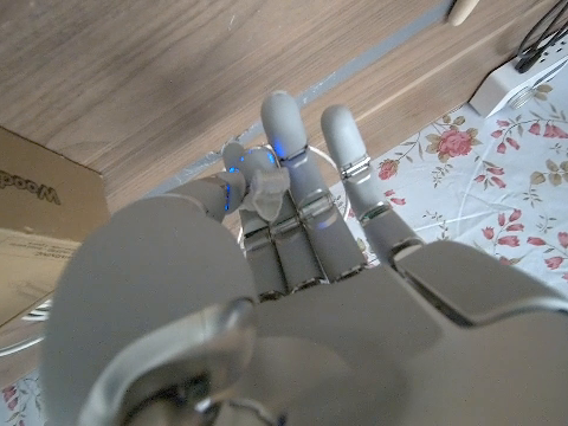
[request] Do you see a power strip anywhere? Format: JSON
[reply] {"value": true}
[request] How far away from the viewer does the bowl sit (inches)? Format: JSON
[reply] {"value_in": null}
